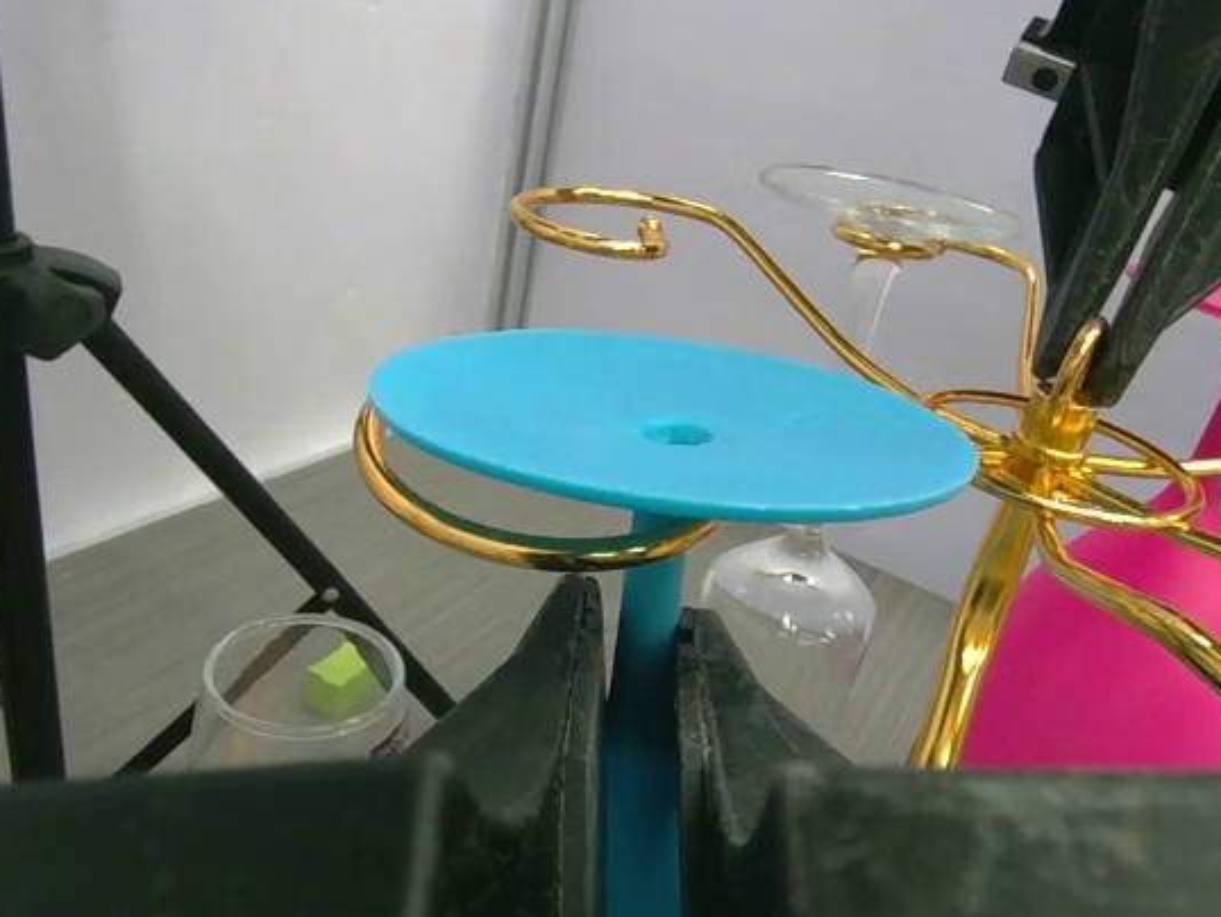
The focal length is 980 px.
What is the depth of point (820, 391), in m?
0.142
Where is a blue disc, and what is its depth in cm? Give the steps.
Position in the image: (677, 427)
Endpoints: (374, 377), (969, 476)
Apparent size = √((969 − 374)² + (476 − 377)²) = 603 px
True size ≈ 7.0 cm
Depth = focal length × true size / apparent size = 980 × 7.0 / 603 = 11.4 cm
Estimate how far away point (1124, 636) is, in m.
0.262
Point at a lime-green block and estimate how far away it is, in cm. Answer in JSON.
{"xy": [343, 684], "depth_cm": 24.9}
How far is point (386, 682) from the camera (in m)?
0.253
